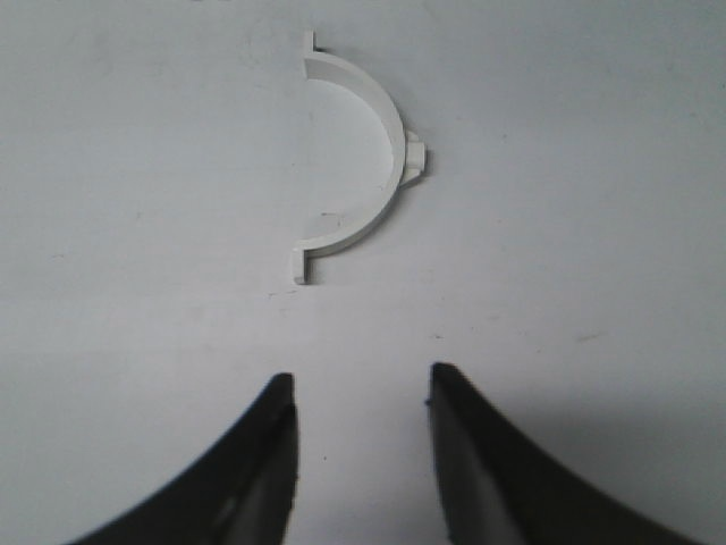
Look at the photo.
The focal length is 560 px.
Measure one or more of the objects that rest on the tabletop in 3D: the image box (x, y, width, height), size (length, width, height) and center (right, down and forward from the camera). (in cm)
- white semicircular plastic bracket: [292, 31, 133, 253], [14.9, 7.4, 1.5], [-0.2, -6.7, 32.9] cm

